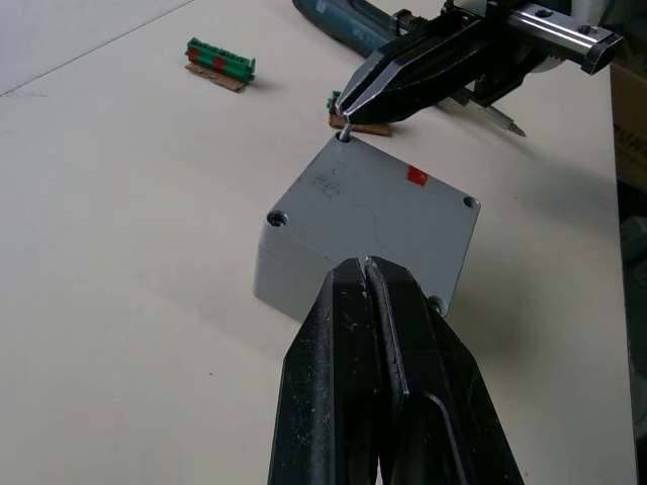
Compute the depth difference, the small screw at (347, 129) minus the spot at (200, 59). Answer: -9.2 centimeters
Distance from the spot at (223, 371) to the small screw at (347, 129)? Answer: 12.1 centimeters
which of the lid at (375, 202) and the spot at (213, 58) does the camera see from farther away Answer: The spot at (213, 58)
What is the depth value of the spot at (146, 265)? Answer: 19.0 centimeters
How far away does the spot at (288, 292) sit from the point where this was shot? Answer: 17.5 centimeters
